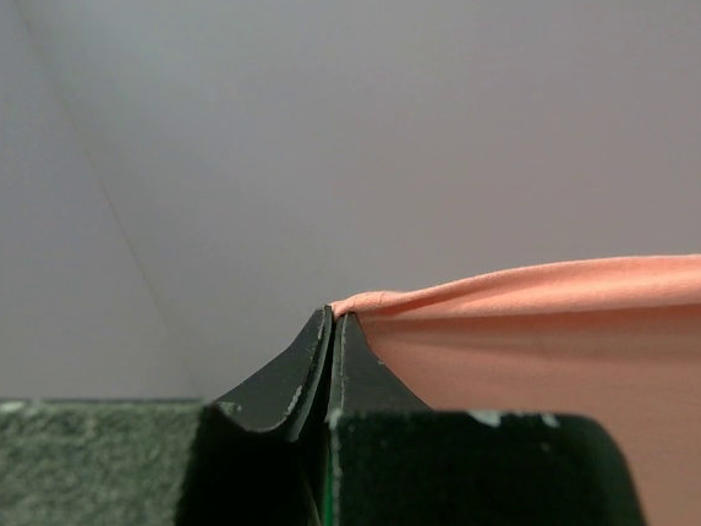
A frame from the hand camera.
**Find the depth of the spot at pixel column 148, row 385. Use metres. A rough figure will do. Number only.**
0.59

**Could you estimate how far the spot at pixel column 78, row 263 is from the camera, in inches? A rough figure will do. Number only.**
20

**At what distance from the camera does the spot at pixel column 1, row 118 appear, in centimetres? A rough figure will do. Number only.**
45

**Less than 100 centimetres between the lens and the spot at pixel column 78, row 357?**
yes

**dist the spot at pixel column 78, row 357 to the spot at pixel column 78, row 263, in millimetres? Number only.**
100

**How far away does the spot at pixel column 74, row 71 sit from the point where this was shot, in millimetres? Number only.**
519

